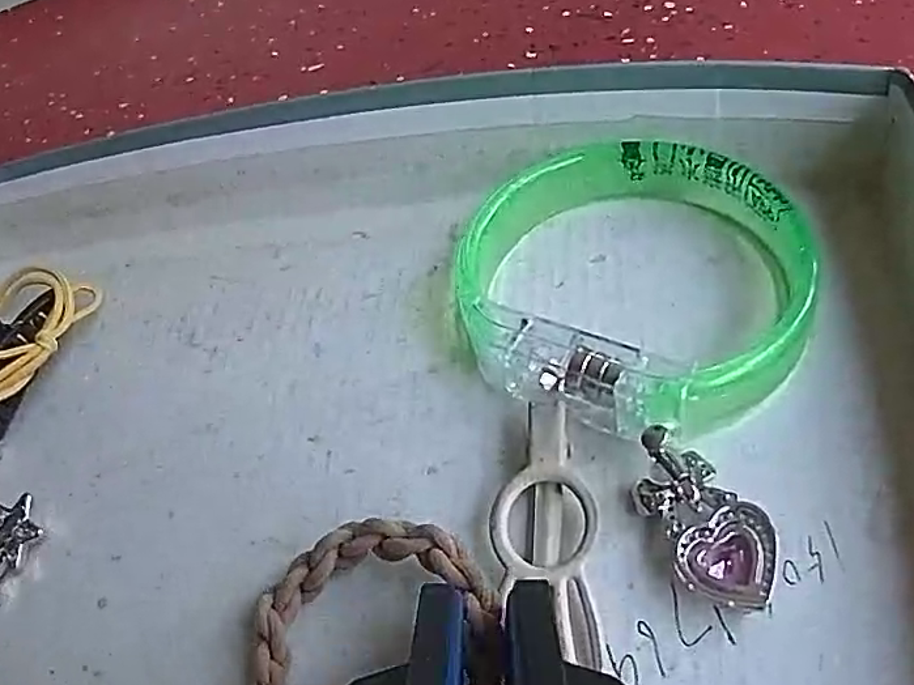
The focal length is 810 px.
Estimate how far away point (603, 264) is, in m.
0.173
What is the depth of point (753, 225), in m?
0.167
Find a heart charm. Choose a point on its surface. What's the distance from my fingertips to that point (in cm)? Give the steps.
Where the fingertips would meet: at (480, 630), depth ~ 12.9 cm
Heart charm: at (726, 556), depth ~ 12.8 cm
Forward = object depth - fingertip depth = 12.8 - 12.9 = -0.1 cm
Right of the fingertips ~ 4.1 cm
Down from the fingertips ~ -1.2 cm
Straight-line distance = sqrt(forward**2 + right**2 + down**2) = sqrt((-0.1)**2 + 4.1**2 + (-1.2)**2) = 4.3 cm
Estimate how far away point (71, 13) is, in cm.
33.2
